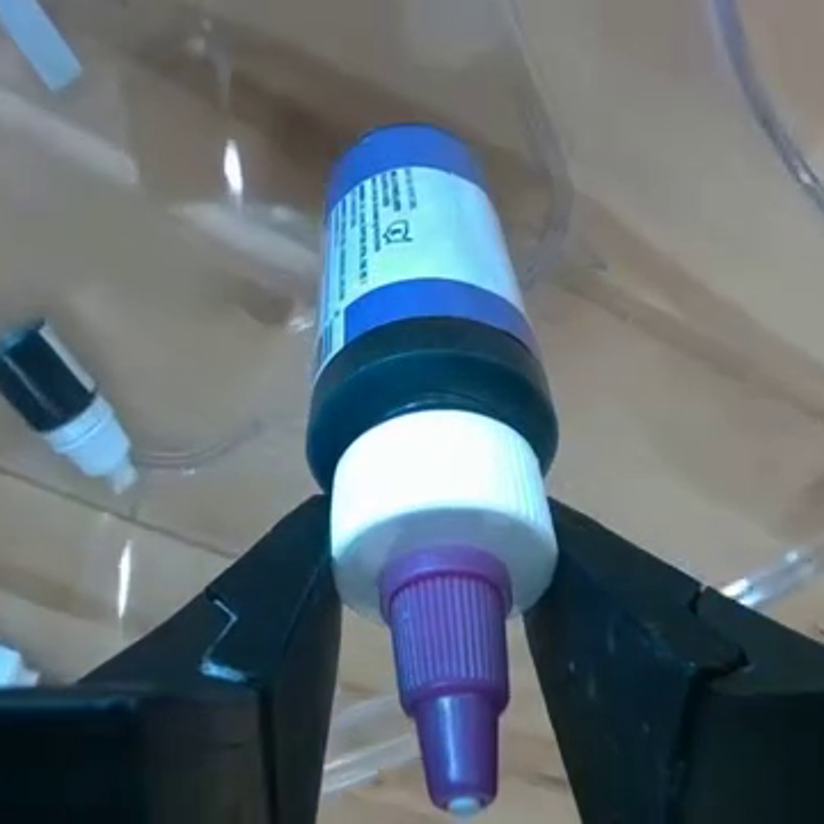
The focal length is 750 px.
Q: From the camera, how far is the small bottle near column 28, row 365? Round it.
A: 18 cm
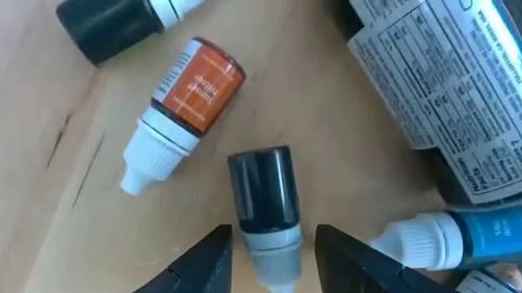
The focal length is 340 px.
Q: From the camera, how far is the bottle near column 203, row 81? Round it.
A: 9 cm
